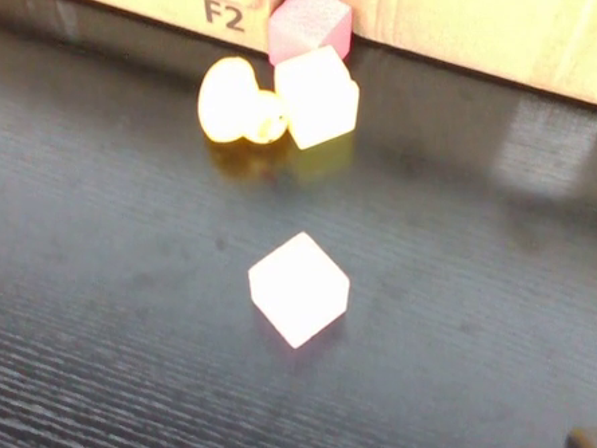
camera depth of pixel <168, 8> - 514mm
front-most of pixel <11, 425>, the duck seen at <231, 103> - pixel <11, 425>
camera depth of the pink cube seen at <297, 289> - 395mm
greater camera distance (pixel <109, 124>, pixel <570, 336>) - pixel <109, 124>
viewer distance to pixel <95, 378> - 398mm
